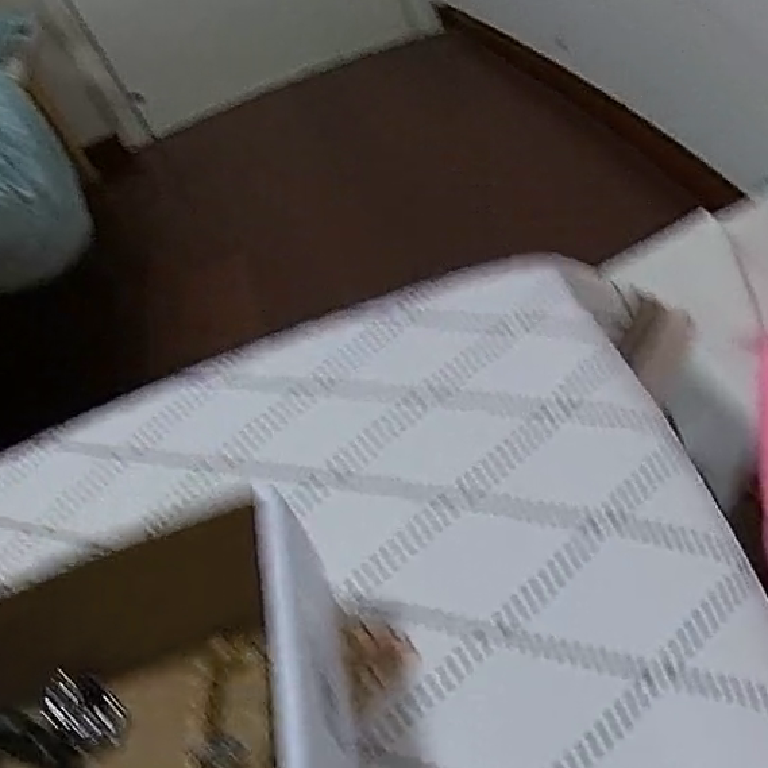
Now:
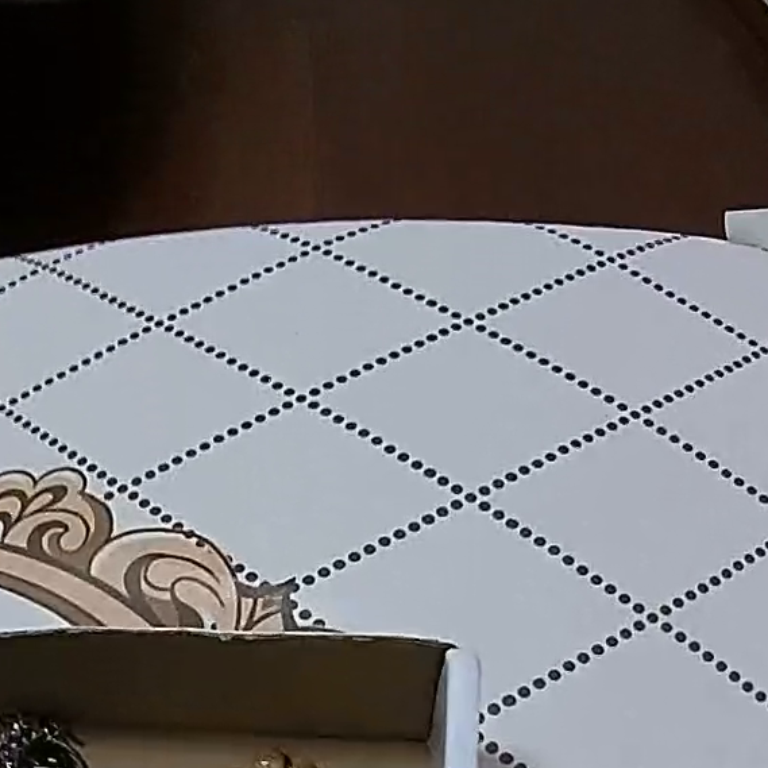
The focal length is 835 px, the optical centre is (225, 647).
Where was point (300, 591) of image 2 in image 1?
hidden
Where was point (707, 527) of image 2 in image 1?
[494, 438]
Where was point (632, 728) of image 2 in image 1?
[466, 564]
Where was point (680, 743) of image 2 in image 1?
[503, 561]
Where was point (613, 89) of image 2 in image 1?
[504, 222]
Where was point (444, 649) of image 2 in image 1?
[268, 496]
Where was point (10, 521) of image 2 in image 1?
hidden
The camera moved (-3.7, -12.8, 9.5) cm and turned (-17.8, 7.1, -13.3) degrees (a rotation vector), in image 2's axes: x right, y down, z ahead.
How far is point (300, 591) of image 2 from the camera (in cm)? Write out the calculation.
Match in image 1: hidden, so can't triangulate
Estimated depth ≈ 23.2 cm
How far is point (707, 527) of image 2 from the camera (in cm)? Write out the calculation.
Match in image 1: (494, 438)
Lens distortion: too large to triangulate
Estimated depth ≈ 21.2 cm
